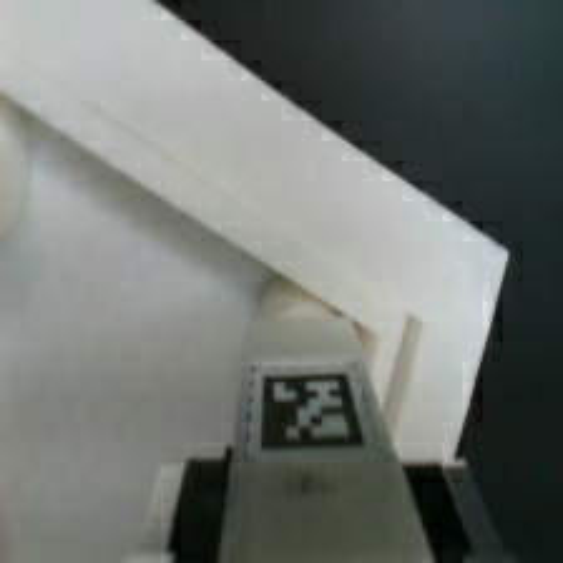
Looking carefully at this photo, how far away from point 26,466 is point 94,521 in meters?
0.028

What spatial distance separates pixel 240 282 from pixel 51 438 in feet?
0.258

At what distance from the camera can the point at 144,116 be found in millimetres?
108

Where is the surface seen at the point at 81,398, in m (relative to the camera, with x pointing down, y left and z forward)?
(0.025, 0.075, 0.147)

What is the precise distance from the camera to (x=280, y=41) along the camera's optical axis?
0.133 metres

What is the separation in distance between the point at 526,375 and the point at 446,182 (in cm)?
5.5

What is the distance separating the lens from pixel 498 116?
139 millimetres

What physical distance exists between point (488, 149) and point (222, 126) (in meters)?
0.094

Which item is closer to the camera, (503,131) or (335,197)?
(335,197)

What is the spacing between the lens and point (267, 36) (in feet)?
0.436

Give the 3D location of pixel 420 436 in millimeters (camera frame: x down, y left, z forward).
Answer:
(28, -42, 123)

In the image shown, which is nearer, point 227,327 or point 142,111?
point 142,111

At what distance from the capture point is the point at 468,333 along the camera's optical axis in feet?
0.391

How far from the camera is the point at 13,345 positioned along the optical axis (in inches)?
5.66

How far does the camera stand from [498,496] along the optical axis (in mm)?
160

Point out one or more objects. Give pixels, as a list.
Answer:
- leg (312, 441)

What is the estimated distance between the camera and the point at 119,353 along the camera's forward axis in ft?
0.477
